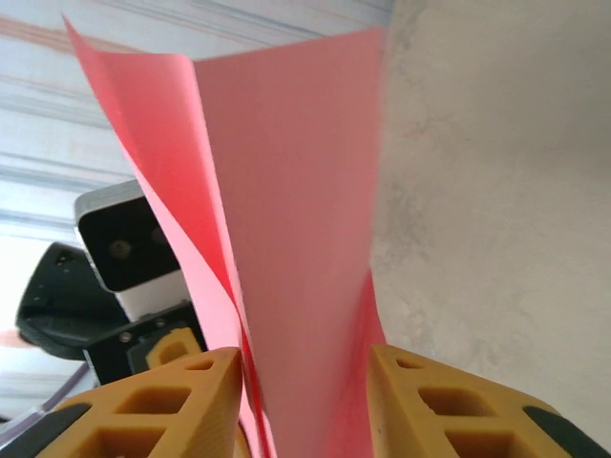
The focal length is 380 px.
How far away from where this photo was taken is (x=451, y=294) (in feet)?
1.23

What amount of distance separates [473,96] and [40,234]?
0.68m

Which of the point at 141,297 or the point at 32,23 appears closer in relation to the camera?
the point at 141,297

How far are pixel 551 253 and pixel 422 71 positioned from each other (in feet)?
1.04

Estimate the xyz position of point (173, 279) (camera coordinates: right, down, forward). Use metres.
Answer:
(-0.065, 0.026, 0.188)

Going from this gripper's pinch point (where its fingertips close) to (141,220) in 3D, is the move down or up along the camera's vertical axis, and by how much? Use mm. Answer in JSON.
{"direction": "up", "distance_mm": 36}

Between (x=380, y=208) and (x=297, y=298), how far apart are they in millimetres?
486

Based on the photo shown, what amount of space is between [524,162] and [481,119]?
0.08 m

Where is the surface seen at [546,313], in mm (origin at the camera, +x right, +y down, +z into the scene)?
(176, 63, 270)

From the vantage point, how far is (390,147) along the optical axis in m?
0.55

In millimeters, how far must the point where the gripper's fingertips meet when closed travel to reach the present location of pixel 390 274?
420

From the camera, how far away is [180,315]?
18.0cm

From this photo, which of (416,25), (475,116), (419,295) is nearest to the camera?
(475,116)

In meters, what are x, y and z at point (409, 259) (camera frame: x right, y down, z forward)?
(0.130, 0.040, 0.460)

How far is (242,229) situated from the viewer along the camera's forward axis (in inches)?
2.87

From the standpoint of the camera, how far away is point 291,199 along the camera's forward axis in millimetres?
79

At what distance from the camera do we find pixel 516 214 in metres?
0.31

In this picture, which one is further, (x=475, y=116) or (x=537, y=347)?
(x=475, y=116)

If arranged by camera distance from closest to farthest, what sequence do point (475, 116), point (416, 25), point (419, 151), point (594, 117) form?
point (594, 117) → point (475, 116) → point (419, 151) → point (416, 25)

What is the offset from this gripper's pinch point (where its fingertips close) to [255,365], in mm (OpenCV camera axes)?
(-12, -2, -8)

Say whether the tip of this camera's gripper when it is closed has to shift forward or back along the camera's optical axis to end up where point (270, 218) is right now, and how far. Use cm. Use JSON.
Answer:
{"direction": "back", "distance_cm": 1.7}

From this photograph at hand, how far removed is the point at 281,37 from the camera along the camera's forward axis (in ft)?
2.07

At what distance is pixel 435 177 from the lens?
432 millimetres

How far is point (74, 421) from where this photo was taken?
59 mm

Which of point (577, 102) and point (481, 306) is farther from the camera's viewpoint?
point (481, 306)

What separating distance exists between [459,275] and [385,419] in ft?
1.05

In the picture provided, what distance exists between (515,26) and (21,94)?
2.200 feet
